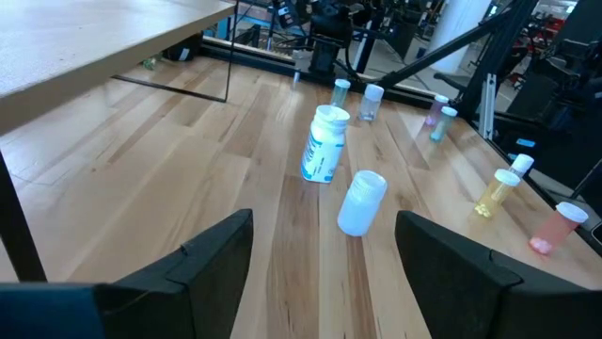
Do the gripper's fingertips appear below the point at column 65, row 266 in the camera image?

No

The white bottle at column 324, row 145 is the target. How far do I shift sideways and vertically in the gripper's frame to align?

Right by 0.014 metres, down by 0.034 metres

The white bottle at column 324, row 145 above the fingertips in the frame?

Yes

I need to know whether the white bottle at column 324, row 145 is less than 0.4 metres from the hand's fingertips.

Yes

